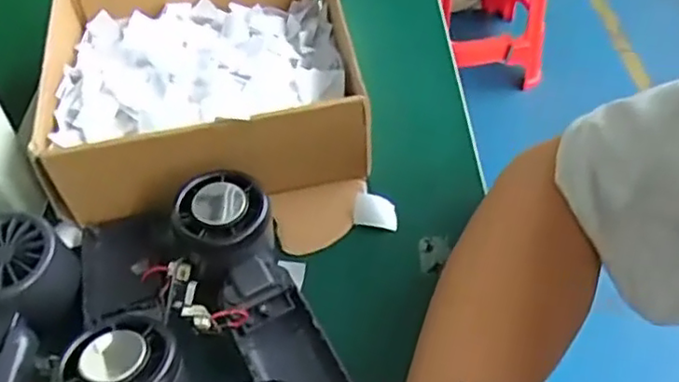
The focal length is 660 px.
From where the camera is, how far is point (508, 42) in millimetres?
1549

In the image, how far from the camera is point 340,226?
1.414ft

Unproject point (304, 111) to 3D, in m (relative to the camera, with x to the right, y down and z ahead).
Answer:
(-0.021, -0.048, 0.394)

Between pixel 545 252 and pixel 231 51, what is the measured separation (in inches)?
10.13

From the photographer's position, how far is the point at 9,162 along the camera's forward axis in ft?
1.363

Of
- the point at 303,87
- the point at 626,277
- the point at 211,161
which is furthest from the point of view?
the point at 303,87

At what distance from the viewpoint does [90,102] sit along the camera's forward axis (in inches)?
16.73

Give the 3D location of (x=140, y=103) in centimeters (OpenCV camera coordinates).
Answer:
(-12.6, -5.6, 41.8)

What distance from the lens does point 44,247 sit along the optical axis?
0.357 m

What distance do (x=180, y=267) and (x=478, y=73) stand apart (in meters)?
1.342

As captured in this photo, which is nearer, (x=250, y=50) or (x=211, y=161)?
(x=211, y=161)

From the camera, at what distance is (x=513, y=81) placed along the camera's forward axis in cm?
162.3

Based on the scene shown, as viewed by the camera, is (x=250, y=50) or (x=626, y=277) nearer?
(x=626, y=277)

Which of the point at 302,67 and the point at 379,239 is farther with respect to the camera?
the point at 302,67

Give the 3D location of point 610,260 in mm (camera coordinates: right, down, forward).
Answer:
(141, 36, 338)

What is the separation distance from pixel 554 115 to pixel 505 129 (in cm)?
13.6

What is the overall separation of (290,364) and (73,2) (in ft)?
1.129

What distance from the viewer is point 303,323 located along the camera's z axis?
1.187ft

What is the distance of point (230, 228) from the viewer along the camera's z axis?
366mm

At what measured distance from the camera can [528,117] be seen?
1682 millimetres

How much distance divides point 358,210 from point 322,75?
0.102 metres

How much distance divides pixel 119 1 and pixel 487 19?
1.489m

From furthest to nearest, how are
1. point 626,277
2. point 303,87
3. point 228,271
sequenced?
1. point 303,87
2. point 228,271
3. point 626,277
